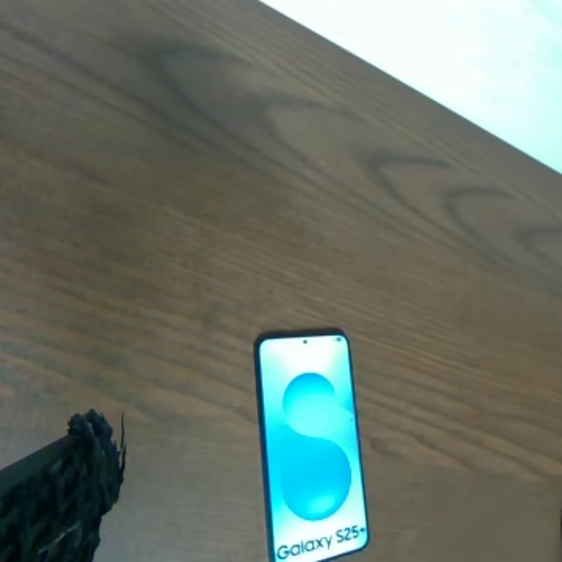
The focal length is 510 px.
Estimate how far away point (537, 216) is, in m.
0.57
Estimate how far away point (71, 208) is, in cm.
32.2
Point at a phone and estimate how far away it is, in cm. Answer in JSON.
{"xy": [309, 431], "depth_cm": 36.5}
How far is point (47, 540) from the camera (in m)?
0.08
